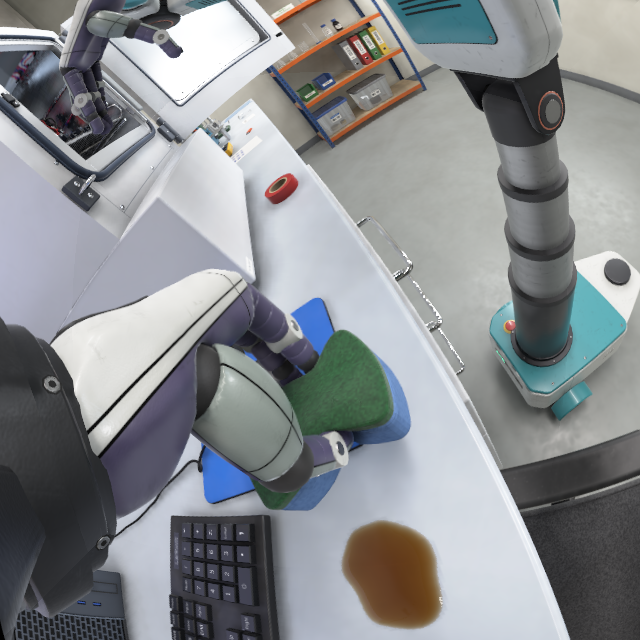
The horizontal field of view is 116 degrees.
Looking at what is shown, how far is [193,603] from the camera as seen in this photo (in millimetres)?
186

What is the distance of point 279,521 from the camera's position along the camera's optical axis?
8.68 inches

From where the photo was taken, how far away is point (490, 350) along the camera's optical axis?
1050 mm

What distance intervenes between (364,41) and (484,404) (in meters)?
3.062

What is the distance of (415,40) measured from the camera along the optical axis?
285mm

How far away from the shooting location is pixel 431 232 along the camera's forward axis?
1.511 meters

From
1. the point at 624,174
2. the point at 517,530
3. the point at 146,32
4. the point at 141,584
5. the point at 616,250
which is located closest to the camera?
the point at 517,530

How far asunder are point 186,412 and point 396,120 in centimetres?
305.6

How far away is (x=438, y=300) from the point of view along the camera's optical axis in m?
1.294

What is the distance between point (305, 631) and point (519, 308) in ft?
2.307

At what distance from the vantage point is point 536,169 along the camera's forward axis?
0.333 meters

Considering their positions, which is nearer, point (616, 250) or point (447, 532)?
point (447, 532)

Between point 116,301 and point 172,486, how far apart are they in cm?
23.9

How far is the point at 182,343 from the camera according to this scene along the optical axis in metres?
0.072

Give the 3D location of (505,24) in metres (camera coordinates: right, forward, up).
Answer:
(0.162, 0.153, 0.258)

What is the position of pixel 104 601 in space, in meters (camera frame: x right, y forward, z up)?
(-0.285, 0.225, -0.373)

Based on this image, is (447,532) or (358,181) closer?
(447,532)

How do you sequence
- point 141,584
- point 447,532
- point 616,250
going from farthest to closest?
point 616,250 > point 141,584 > point 447,532

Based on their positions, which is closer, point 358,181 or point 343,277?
point 343,277

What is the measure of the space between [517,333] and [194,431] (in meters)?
0.875

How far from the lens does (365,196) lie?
6.595 feet

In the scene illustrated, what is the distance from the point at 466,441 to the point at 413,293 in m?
1.272

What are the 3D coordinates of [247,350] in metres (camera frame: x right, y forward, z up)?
(-0.042, 0.177, -0.018)
